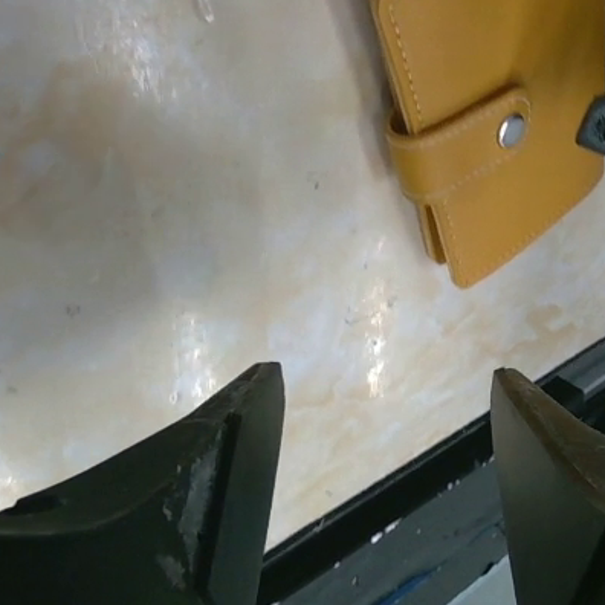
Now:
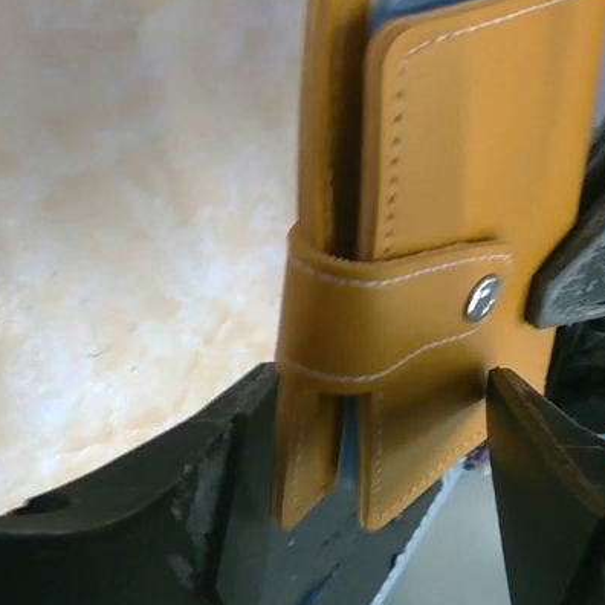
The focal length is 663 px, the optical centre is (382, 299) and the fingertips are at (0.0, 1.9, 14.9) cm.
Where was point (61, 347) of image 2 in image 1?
[327, 306]
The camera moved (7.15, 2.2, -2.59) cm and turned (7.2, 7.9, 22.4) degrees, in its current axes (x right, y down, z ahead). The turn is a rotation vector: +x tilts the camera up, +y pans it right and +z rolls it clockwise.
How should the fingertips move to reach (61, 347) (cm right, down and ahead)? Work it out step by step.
In image 1: (327, 306)
Lens distortion: small
With the camera's turn undone = (327, 306) rotated by (-7.2, -7.9, -22.4) degrees = (258, 428)
Disparity in x = 258 - 61 = 197 px
Pixels from centre = 258 - 382 = -124 px
Depth = (focal length * move right - pixels from centre * move ahead) / disparity = (663 * 7.15 - (-124) * (-2.59)) / 197 = (4740.45 - 321.16) / 197 = 4419.29 / 197 = 22.4 cm
Right of the camera = (x - centre x) * depth / focal length = (61 - 382) * 22.4 / 663 = -10.8 cm
Down from the camera = (y - centre y) * depth / focal length = (347 - 299) * 22.4 / 663 = 1.6 cm
From the fingertips = (right, down, depth) - fingertips = (-10.8, 1.6, 22.4) - (0.0, 1.9, 14.9) = (-10.8, -0.3, 7.5) cm
Would the fingertips close on that exact spot? no
